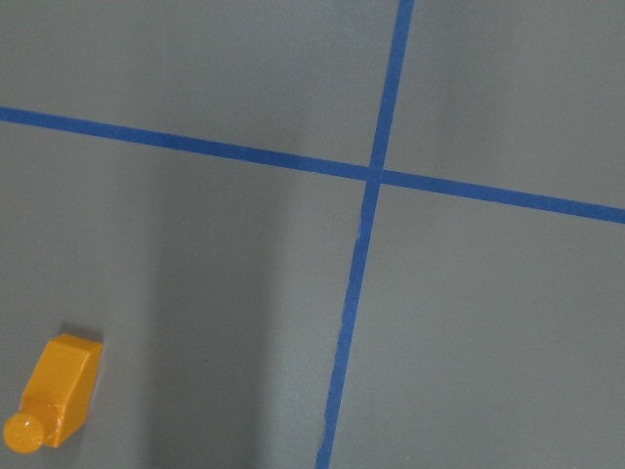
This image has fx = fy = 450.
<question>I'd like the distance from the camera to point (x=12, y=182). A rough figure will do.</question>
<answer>About 33 cm.</answer>
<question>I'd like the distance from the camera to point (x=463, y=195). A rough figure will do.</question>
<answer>About 32 cm.</answer>
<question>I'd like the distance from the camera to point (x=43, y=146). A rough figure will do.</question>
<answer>About 33 cm.</answer>
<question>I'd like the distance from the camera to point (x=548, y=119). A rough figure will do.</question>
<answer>About 31 cm.</answer>
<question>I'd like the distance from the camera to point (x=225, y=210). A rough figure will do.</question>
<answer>About 33 cm.</answer>
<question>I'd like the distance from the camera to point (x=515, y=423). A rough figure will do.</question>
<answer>About 33 cm.</answer>
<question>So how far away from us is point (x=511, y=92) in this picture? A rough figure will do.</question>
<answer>Approximately 31 cm.</answer>
